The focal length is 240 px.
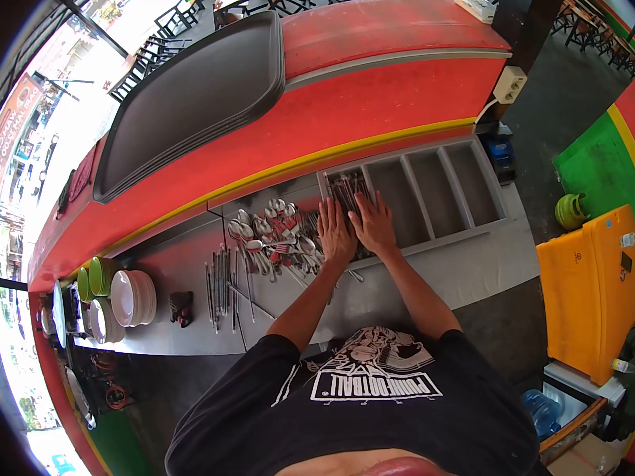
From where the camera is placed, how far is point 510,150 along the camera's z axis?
0.533m

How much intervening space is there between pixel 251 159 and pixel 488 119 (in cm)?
72.4

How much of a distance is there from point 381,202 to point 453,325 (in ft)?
1.137

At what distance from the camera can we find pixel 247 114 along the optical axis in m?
0.312

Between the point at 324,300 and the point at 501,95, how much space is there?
662 millimetres

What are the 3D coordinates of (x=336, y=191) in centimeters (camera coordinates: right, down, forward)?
(5.1, -12.6, 64.4)

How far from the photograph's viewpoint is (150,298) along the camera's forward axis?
787 millimetres

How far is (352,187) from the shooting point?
0.641 meters

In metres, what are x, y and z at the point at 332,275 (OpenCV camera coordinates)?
(0.031, 0.082, 0.525)

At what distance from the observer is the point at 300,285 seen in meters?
0.717

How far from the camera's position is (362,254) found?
1.979ft

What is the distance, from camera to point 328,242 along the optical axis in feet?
1.924

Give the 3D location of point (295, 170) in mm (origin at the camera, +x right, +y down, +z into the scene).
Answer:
(-63, -189, 669)

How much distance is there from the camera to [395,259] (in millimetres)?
512

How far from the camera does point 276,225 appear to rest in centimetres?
71.2

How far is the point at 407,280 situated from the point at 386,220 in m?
0.165

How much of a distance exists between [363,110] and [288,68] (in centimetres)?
21.0
